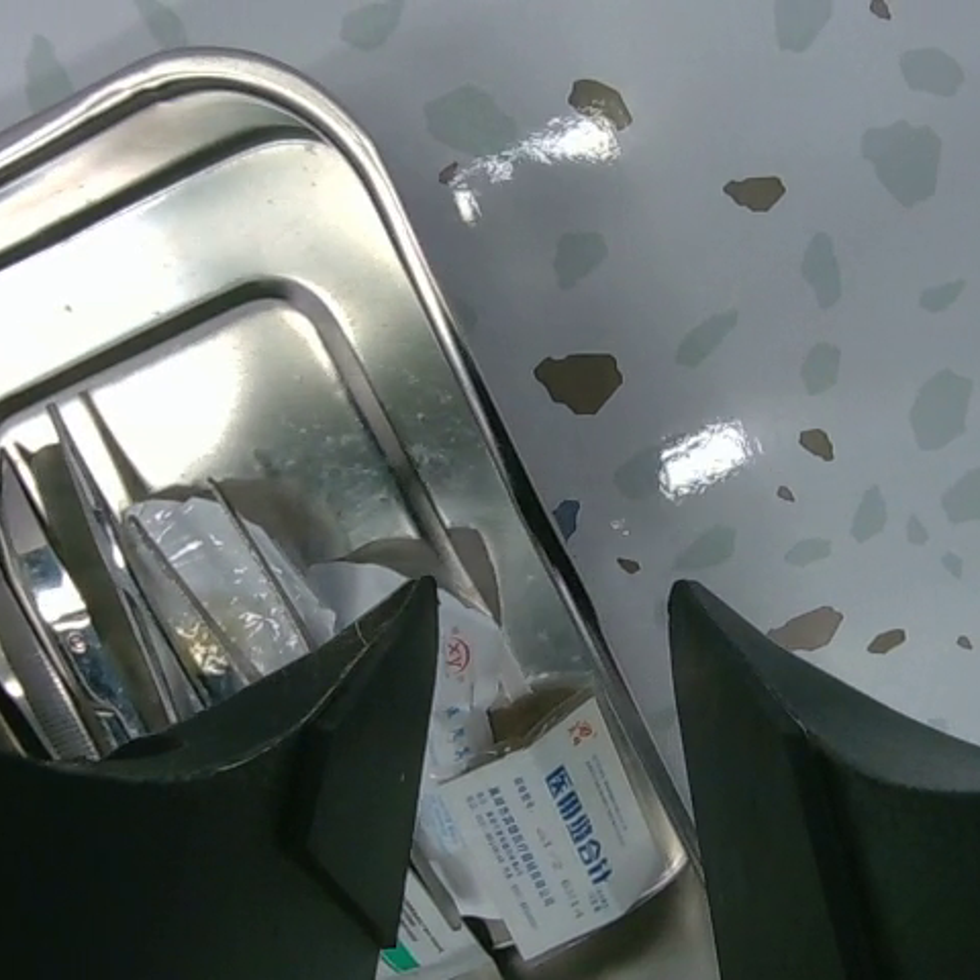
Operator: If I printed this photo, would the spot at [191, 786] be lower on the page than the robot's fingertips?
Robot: yes
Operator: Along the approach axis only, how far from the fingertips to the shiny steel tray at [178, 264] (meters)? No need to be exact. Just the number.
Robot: 0.07
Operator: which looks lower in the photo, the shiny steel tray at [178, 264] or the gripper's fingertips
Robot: the gripper's fingertips
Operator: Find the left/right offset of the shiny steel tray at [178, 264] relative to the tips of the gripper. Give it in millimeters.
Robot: left by 82
